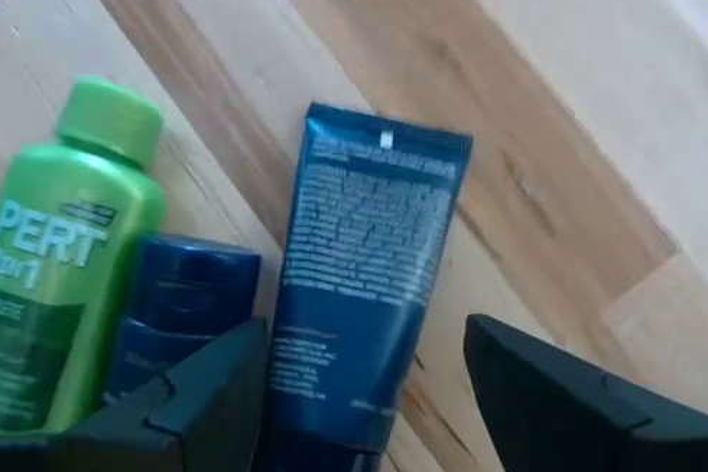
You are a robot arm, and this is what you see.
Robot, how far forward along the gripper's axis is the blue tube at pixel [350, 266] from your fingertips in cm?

0.6 cm

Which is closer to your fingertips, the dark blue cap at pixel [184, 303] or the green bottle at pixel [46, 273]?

The dark blue cap

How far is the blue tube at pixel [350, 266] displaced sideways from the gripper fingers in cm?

0.6 cm left

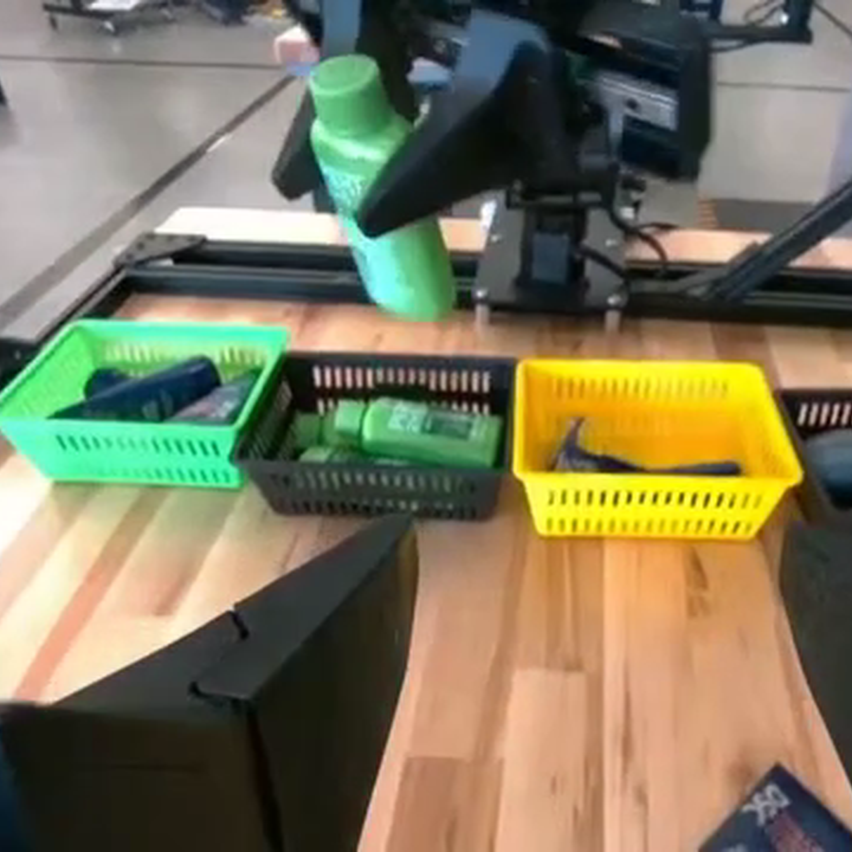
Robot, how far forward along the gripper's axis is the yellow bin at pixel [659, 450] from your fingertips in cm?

37.9 cm

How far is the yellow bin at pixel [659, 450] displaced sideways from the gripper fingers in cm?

7.2 cm right

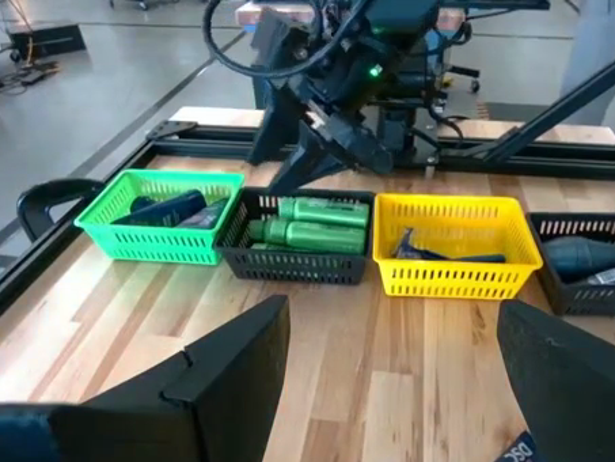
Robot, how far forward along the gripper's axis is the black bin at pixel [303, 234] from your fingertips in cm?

32.8 cm

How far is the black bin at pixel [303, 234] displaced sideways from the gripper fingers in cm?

6.5 cm left

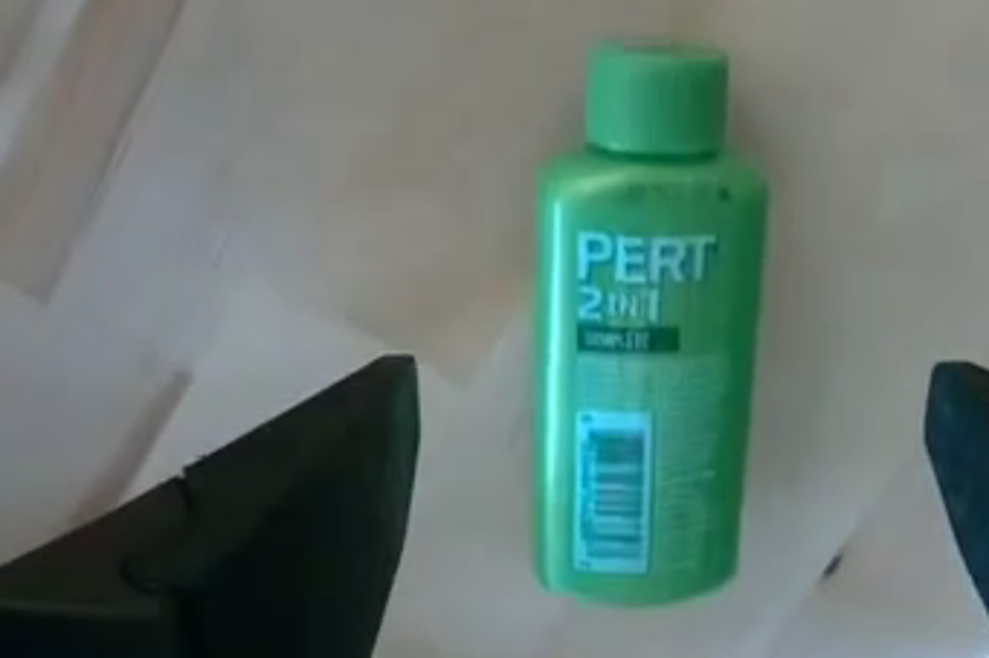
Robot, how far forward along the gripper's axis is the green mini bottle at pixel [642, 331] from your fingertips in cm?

3.9 cm

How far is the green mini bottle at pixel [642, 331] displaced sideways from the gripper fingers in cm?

0.1 cm left

